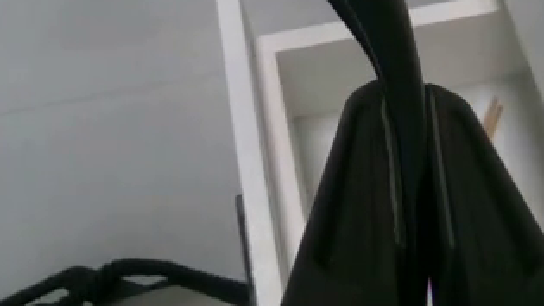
How far away does point (99, 177) sit from the point where this was shot? Measure in inches.

41.5

Find out if point (42, 9) is farther than 90 inches from the camera
Write 1 for yes and 0 for no.

0

Between point (308, 16) and point (318, 64), which is further from where the shot was taken?

point (308, 16)

What's the camera's distance to point (404, 45)? Measure in inches.

3.8

how far is point (42, 9) from point (99, 177) in real life
Measure in inches.

15.2

